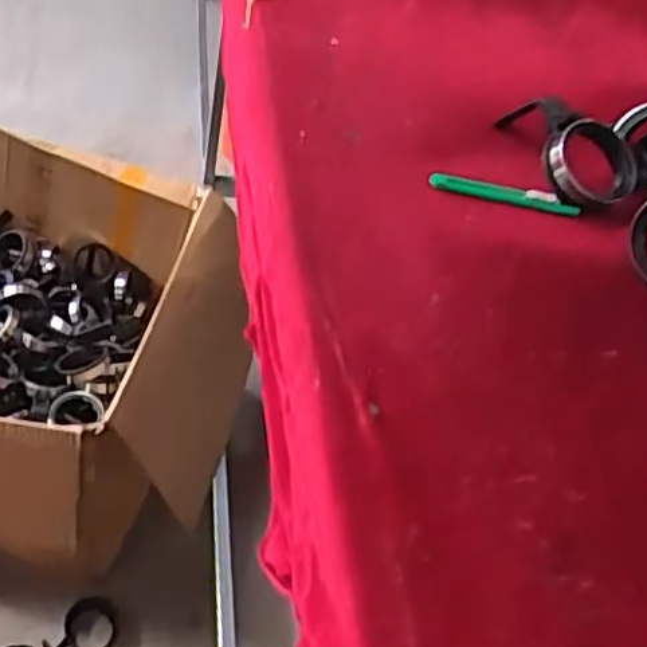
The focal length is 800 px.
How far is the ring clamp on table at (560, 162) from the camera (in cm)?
65.9
